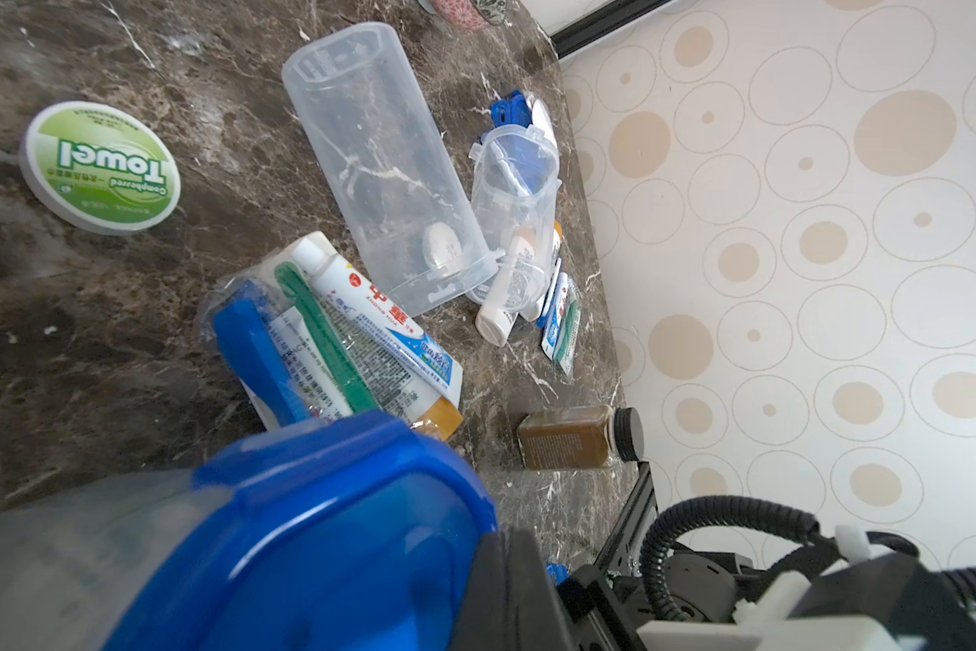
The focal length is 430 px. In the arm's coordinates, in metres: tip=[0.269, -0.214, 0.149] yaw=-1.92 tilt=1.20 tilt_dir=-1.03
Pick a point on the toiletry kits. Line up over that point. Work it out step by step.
Toiletry kits: at (351, 346)
Spot straight below the gripper: (467, 551)
Offset right in the image: about 0.039 m, after correcting for the viewing angle (in raw pixels, the point is left of the landing spot)
Offset up in the image: about 0.069 m
Image right, in the arm's axes = (cos(yaw), sin(yaw)) = (cos(-1.92), sin(-1.92)) = (-0.342, -0.940)
Image up, in the arm's axes = (-sin(yaw), cos(yaw)) = (0.940, -0.342)
Move = offset right * image right + offset up * image up = 0.039 * (-0.342, -0.940) + 0.069 * (0.940, -0.342) = (0.052, -0.060) m
New position = tip + move = (0.269, -0.214) + (0.052, -0.060) = (0.321, -0.274) m
Length of the move = sqrt(0.052^2 + (-0.060)^2) = 0.079 m
Lined up before the move (within 0.02 m)? 0.079 >= 0.02, so no
